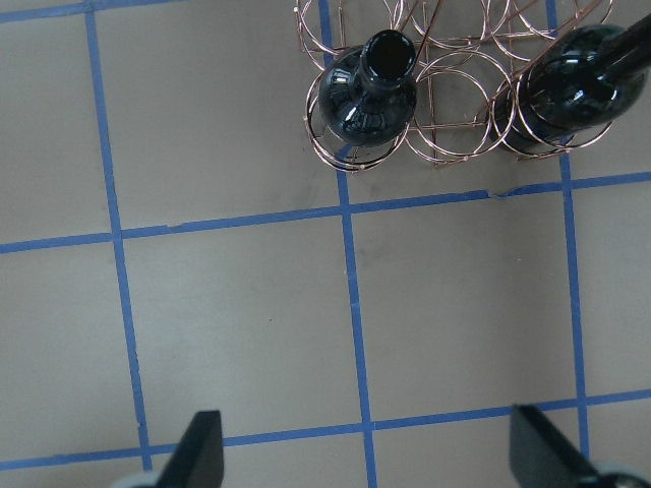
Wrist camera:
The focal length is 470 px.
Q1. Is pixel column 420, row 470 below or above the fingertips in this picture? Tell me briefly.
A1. In the picture, pixel column 420, row 470 is below the fingertips.

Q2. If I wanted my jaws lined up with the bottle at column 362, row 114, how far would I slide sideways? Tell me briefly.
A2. Something like 1.1 centimetres to the right.

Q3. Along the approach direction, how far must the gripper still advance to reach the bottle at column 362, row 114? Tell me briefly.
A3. 17.3 centimetres from the fingertips.

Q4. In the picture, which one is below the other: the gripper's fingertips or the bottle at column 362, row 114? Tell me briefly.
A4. The gripper's fingertips appear below the bottle at column 362, row 114 in the picture.

